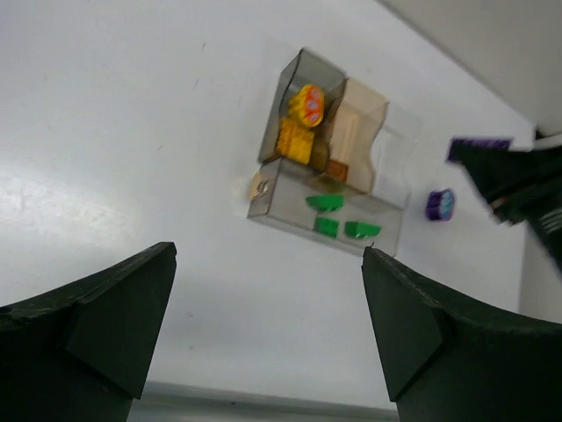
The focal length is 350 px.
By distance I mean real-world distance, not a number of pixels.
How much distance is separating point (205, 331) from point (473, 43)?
2.372ft

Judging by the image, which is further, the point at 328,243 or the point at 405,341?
the point at 328,243

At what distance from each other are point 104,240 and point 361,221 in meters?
0.379

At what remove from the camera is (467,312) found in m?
0.077

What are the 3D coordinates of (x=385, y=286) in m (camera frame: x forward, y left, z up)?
(0.115, -0.035, -0.024)

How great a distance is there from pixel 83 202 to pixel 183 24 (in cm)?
26.9

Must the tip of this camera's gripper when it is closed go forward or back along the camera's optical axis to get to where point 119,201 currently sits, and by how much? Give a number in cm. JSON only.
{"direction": "forward", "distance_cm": 25.7}

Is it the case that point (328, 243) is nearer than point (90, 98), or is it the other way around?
point (90, 98)

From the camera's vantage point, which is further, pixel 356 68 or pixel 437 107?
pixel 437 107

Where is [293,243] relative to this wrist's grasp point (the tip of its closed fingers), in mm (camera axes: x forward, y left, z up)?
(359, -25, -27)

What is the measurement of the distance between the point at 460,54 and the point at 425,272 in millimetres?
461

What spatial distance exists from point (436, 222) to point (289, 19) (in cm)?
44.6

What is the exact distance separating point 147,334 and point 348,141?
0.505 meters

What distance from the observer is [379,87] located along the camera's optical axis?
24.32 inches

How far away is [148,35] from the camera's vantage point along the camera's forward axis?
438mm

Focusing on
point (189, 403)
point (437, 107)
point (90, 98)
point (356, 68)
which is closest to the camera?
point (90, 98)

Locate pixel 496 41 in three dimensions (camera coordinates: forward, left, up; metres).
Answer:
(0.660, -0.417, 0.333)

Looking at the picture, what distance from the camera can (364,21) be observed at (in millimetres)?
615

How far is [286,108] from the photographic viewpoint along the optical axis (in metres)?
0.519

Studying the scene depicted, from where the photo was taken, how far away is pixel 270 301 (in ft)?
1.587

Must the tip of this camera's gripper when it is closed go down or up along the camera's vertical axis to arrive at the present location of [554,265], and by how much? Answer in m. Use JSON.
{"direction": "down", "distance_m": 0.031}

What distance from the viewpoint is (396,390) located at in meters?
0.105

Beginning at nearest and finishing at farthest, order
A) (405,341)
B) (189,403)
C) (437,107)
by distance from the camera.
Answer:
(405,341)
(189,403)
(437,107)

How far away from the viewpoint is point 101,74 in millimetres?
408

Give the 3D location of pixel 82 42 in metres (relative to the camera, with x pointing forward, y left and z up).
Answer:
(0.402, 0.233, 0.202)

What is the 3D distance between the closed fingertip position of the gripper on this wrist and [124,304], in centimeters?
6.3

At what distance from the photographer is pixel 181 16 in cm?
46.0
